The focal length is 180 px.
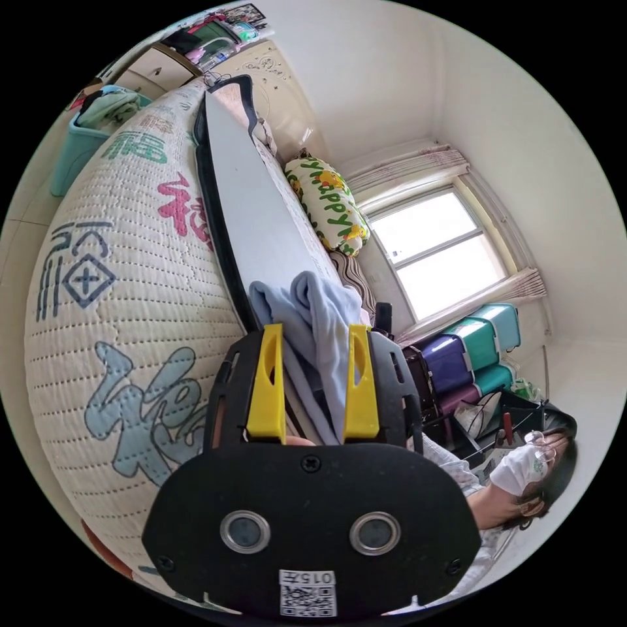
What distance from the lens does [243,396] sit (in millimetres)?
72

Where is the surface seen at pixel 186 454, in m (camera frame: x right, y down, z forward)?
(-0.070, 0.073, 0.068)

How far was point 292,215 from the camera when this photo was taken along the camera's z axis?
74.2 cm

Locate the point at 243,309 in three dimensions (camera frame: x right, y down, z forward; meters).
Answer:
(-0.071, -0.010, 0.176)

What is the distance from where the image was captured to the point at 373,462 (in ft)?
0.14

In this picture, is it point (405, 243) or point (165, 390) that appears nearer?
point (165, 390)

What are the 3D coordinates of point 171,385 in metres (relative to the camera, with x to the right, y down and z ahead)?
(-0.082, 0.037, 0.081)

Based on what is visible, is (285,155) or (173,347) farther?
(285,155)

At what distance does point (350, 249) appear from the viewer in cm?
160.7

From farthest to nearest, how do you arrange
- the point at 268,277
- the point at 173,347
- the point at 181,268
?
the point at 268,277 → the point at 181,268 → the point at 173,347

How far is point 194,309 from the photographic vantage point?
0.12 metres

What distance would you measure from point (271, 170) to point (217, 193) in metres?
0.97

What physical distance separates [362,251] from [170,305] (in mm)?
2102

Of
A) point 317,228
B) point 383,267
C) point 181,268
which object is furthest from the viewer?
point 383,267

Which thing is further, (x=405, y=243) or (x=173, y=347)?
(x=405, y=243)

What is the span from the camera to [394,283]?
1.89 metres

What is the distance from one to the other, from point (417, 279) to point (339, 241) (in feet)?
3.75

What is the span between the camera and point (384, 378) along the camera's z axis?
0.261 feet

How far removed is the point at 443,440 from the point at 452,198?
295.2 centimetres

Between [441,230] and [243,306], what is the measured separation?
8.817ft

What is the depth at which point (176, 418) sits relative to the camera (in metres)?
0.07

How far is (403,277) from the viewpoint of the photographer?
2021mm

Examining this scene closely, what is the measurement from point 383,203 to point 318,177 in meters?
1.05
